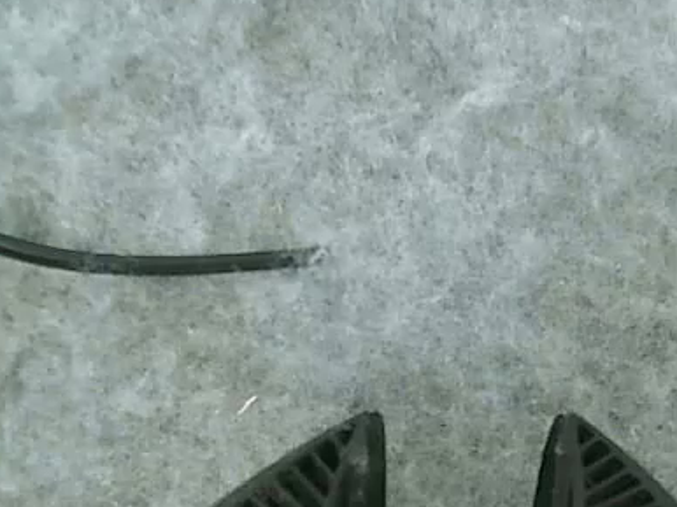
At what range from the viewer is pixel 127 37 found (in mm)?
149

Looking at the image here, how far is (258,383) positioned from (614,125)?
0.278 feet

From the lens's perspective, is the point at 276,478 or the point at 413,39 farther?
the point at 413,39

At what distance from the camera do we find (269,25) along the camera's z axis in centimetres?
15.2

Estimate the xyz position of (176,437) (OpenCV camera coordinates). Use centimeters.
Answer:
(-2.7, 3.1, 13.6)

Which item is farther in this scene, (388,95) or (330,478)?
(388,95)

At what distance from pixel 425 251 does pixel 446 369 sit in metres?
0.022

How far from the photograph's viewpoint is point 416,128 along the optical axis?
0.150 meters

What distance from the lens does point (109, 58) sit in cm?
14.8

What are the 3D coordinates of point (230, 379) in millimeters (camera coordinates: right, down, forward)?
(-18, 22, 138)

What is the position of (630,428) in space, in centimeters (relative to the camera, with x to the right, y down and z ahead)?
(5.5, 3.3, 14.1)

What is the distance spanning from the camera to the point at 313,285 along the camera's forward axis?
14.2 cm

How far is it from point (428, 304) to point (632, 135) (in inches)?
2.12

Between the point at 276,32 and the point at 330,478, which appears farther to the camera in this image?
the point at 276,32

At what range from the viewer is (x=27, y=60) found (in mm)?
147

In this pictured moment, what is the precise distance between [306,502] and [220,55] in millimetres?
83

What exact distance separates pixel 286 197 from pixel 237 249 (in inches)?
0.51

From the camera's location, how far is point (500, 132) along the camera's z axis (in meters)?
0.151

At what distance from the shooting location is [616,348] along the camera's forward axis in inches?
5.68

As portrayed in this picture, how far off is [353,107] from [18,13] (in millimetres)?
59

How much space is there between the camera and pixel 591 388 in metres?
0.142
